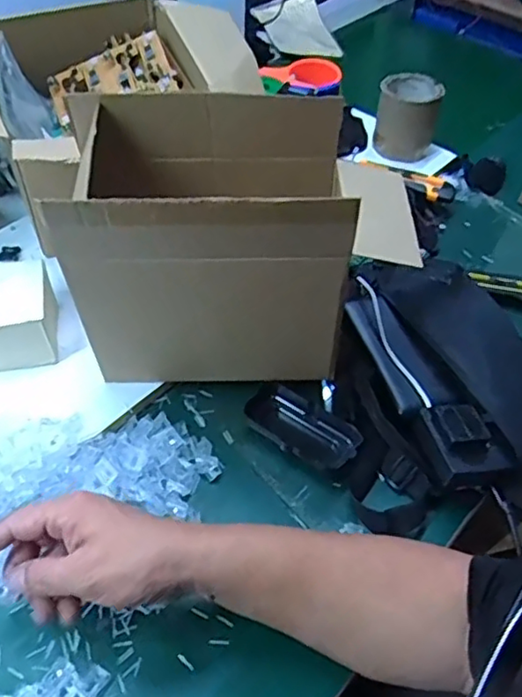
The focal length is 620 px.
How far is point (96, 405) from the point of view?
1.903 ft

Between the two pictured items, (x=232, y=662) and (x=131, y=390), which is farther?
(x=131, y=390)

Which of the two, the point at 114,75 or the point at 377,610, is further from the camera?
the point at 114,75

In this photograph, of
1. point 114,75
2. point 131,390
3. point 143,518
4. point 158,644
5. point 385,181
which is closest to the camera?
point 143,518

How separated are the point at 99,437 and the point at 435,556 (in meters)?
0.307

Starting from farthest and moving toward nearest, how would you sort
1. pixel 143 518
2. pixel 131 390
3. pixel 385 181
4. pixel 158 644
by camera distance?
pixel 131 390
pixel 385 181
pixel 158 644
pixel 143 518

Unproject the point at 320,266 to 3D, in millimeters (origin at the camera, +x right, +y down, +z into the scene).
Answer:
(46, -63, 476)

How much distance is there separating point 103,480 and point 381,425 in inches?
9.83

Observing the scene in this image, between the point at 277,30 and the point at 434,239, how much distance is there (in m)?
0.632

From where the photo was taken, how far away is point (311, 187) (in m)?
0.560

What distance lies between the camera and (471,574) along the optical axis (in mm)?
446

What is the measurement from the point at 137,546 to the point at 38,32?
90.2 centimetres

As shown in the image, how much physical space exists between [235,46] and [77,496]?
0.537 m

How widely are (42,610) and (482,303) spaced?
1.615 feet

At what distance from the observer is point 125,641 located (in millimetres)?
463

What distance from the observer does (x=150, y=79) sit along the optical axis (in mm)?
687

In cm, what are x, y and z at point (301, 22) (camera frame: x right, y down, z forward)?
(7.6, -60.8, 117.6)

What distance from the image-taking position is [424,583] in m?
0.430

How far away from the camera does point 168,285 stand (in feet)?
1.644

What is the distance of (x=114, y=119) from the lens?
1.664ft

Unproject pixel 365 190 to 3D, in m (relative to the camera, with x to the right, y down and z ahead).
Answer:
(0.085, -0.128, 0.506)

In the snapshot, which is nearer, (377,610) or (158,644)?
(377,610)

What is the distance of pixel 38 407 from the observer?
22.49 inches
